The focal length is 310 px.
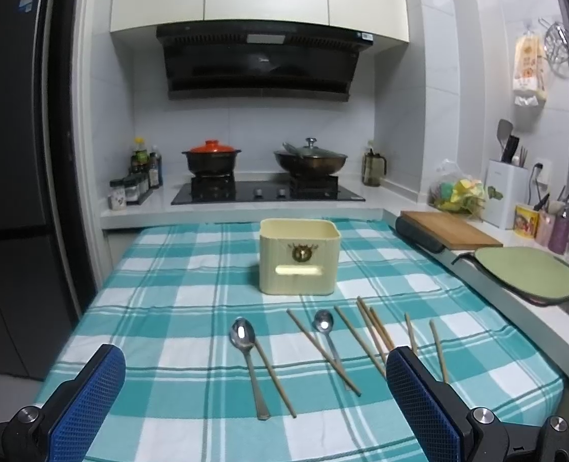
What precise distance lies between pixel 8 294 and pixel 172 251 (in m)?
0.837

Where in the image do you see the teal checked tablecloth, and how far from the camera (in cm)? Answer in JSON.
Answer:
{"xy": [180, 461], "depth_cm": 25.6}

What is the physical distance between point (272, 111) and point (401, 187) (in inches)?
28.60

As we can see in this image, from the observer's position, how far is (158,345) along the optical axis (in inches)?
17.68

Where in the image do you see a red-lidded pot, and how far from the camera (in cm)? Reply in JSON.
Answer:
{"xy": [212, 158], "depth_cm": 119.5}

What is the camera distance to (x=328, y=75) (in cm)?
134.4

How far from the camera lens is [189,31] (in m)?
0.990

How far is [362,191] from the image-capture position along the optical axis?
1.416 meters

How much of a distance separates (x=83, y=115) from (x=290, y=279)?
808 mm

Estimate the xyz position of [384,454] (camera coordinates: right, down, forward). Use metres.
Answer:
(0.122, 0.248, 0.275)

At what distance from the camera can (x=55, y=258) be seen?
2.928 feet

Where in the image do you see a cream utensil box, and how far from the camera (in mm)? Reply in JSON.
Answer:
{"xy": [299, 257], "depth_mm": 598}

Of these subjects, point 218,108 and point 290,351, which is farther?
point 218,108

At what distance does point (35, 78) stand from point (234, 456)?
1.158m

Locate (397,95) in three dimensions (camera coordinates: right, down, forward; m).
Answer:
(0.546, -0.650, 1.333)

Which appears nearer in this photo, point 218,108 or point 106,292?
point 106,292

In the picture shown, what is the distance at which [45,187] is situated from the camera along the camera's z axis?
0.818 m

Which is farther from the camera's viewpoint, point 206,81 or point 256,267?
point 206,81

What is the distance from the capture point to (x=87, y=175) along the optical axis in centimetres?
85.1

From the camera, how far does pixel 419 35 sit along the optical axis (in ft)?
3.456

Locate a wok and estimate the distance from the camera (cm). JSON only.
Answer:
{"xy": [311, 160], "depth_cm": 120.5}
